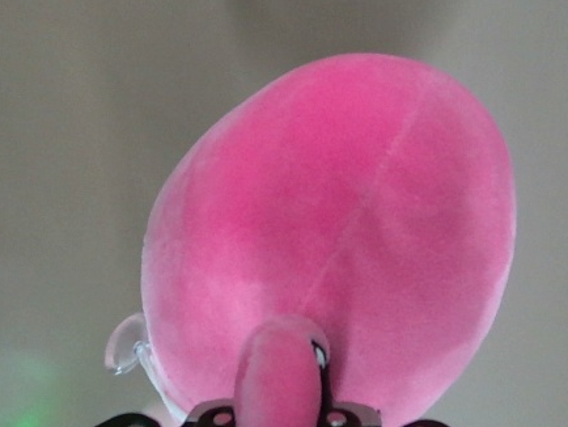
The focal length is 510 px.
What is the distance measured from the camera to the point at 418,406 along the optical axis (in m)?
0.176

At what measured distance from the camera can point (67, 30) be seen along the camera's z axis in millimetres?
424

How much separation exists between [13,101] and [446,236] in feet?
1.404

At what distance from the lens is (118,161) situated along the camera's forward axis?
48.7 cm

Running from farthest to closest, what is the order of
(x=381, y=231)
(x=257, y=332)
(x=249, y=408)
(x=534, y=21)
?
(x=534, y=21) > (x=381, y=231) > (x=257, y=332) > (x=249, y=408)

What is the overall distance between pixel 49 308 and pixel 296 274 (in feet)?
1.801

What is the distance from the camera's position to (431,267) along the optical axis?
189 millimetres

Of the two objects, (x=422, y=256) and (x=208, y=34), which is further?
(x=208, y=34)

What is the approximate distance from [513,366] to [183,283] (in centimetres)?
45.0

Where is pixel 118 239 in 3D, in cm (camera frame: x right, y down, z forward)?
(-17.2, 2.7, 54.4)

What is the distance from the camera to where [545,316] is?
474 millimetres

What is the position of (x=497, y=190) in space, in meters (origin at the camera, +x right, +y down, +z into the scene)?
(0.089, -0.010, 0.205)

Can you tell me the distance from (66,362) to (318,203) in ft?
2.024

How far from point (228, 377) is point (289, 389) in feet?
0.154

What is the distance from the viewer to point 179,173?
231 mm

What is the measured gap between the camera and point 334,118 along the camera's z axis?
0.201 m

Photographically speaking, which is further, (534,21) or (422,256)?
(534,21)

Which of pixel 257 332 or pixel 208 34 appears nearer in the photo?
pixel 257 332

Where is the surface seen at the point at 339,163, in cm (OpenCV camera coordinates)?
(2.2, -1.9, 19.6)

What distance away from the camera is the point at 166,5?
0.393 m

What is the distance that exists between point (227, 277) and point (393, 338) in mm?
62

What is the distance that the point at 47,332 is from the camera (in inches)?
26.04

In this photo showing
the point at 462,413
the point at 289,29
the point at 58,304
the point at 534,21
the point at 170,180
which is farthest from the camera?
the point at 58,304
